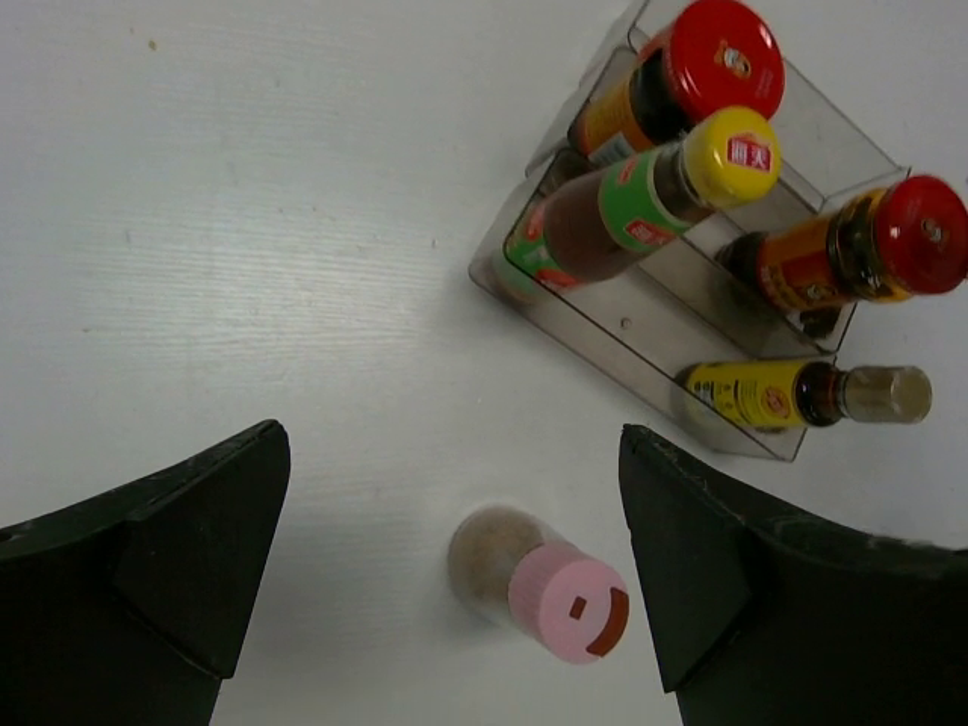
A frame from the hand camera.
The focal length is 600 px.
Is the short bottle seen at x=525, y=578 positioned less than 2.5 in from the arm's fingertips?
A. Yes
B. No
B. No
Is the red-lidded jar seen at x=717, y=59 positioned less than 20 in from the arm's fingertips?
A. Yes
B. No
A. Yes
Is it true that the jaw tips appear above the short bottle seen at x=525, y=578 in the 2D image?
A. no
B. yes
B. yes
